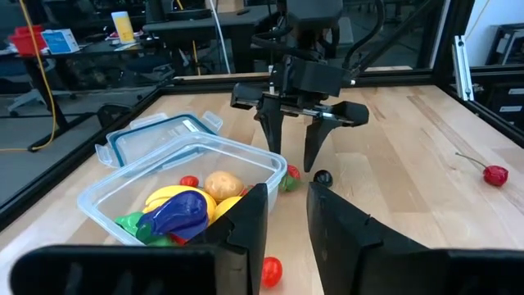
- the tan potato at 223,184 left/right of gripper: left
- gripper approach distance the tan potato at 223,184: 19.1 centimetres
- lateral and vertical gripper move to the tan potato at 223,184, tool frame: 6.1 centimetres to the left; 9.3 centimetres down
